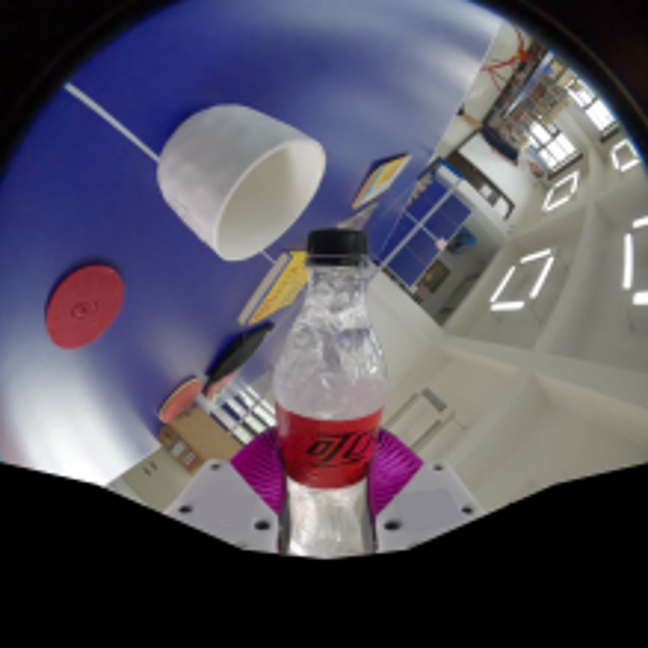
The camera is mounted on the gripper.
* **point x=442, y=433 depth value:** 400 cm
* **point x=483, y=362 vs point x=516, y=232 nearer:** Point x=483, y=362
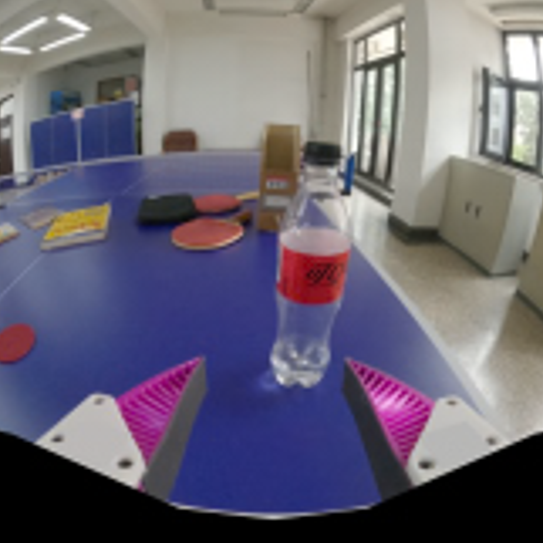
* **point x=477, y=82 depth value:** 225 cm
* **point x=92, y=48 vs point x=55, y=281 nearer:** Point x=55, y=281
